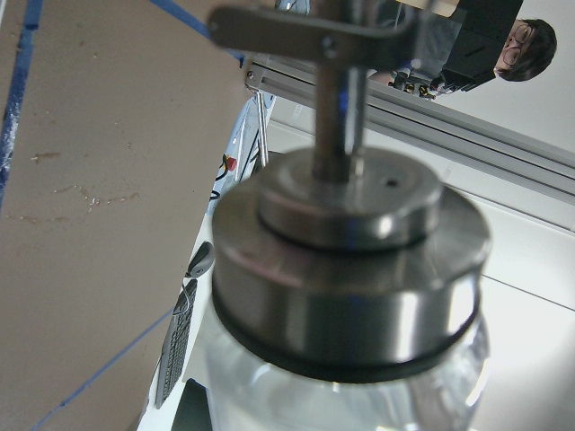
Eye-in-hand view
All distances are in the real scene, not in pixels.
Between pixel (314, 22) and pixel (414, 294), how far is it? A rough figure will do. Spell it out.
One hundred seventeen millimetres.
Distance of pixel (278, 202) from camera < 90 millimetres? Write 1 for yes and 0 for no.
0
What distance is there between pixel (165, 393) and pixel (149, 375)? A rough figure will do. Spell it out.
Five hundred ninety-nine millimetres.
